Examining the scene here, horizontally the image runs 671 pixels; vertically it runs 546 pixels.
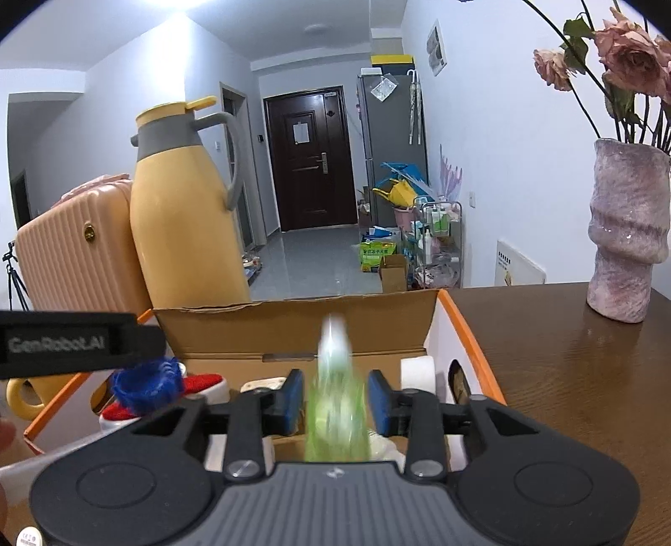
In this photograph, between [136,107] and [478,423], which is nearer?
[478,423]

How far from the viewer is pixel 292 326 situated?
12.55 inches

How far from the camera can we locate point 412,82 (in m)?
2.226

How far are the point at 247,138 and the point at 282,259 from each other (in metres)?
1.702

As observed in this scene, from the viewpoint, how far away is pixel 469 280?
1.737 m

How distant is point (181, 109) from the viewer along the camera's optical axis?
0.950 feet

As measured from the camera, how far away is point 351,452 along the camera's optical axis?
10.3 cm

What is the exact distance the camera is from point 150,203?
0.308 m

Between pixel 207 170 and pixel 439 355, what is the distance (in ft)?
1.085

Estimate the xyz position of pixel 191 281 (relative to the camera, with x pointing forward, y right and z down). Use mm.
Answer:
(349, -176, -26)

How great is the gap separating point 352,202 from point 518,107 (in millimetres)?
3659

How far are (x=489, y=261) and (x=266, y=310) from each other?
1392 millimetres

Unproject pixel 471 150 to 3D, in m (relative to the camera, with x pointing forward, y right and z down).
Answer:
(1.419, 0.721, -0.818)

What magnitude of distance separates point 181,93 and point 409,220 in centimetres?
224.2

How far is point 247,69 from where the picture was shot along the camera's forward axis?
327.8 cm

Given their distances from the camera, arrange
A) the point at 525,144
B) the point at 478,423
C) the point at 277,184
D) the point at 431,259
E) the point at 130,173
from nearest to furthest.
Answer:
the point at 478,423, the point at 525,144, the point at 431,259, the point at 130,173, the point at 277,184

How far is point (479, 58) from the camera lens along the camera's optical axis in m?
0.977

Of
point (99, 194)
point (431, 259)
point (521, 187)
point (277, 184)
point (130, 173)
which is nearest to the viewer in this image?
point (99, 194)

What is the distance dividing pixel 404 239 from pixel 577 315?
219.1cm

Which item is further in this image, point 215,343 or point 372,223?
point 372,223

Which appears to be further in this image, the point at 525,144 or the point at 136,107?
the point at 136,107

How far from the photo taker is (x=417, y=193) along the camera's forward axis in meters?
2.270

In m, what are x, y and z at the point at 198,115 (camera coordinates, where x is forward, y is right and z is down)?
(2.285, -1.264, -1.725)
